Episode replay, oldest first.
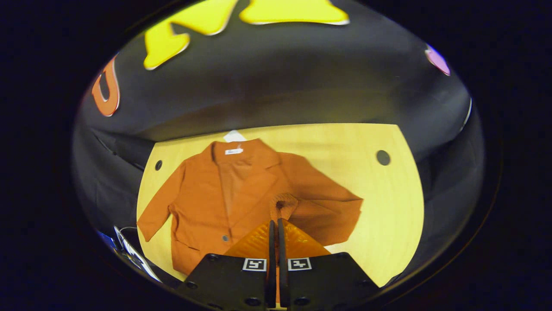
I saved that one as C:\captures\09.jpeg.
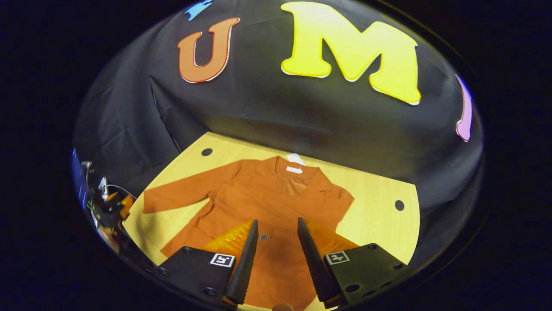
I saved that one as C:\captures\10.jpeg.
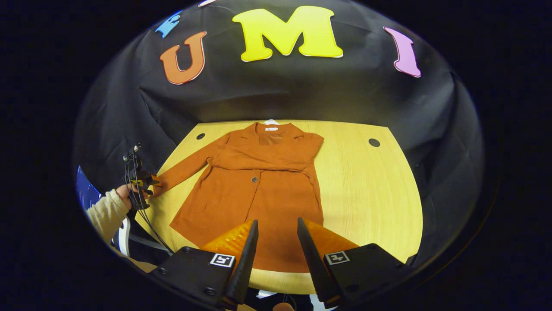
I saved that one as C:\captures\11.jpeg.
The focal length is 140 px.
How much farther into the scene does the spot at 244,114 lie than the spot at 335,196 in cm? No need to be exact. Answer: Approx. 29 centimeters
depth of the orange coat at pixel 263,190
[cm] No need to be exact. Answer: Approx. 40 centimeters
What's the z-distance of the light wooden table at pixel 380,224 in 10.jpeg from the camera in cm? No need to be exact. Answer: Approx. 31 centimeters
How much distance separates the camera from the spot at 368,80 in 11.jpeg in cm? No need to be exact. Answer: Approx. 36 centimeters
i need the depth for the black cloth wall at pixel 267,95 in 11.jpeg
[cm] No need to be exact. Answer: Approx. 52 centimeters
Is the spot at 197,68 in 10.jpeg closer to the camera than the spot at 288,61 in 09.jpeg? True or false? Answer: False
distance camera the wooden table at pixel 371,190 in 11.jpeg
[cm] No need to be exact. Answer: Approx. 35 centimeters
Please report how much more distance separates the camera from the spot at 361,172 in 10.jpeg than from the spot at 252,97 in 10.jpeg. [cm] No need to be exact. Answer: Approx. 11 centimeters
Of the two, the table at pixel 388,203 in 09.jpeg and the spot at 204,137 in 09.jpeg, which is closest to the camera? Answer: The table at pixel 388,203 in 09.jpeg
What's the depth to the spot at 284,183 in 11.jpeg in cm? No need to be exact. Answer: Approx. 41 centimeters
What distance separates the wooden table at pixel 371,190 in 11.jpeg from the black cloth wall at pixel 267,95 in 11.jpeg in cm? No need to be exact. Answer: Approx. 56 centimeters
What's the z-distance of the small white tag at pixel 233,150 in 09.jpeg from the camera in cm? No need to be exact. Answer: Approx. 42 centimeters
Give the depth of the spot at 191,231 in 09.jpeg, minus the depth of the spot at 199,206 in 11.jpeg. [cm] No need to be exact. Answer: -8 centimeters
